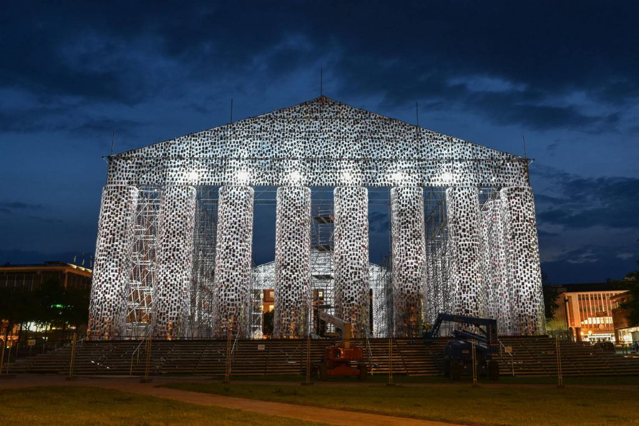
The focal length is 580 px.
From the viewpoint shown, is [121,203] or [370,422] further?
[121,203]

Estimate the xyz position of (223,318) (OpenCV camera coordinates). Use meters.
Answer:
(-3.85, 4.21, 22.97)

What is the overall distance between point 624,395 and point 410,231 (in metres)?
13.2

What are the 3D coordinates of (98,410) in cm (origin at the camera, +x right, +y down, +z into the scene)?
(-310, 278, 808)

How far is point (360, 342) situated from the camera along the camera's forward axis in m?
19.7

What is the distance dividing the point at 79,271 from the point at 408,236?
49.2m

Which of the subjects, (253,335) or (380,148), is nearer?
(380,148)

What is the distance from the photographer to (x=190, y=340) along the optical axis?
67.6 ft

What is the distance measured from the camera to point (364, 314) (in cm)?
2308

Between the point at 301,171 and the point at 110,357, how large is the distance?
10349mm

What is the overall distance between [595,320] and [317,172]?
46643mm

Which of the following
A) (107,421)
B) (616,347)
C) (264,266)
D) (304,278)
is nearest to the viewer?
(107,421)

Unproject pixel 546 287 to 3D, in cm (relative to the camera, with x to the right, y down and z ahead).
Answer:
(1375, 450, 3491)

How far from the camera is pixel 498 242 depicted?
24328 mm

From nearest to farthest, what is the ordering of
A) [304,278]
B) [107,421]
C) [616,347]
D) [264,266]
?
[107,421] → [304,278] → [616,347] → [264,266]

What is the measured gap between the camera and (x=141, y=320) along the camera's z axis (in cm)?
2589

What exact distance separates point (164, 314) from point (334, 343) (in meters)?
7.77

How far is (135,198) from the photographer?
79.8 feet

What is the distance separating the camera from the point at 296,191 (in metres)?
24.0

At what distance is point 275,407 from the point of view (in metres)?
8.95

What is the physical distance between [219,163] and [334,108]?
217 inches

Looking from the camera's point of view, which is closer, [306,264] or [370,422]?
[370,422]

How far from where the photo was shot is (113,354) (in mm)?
19359
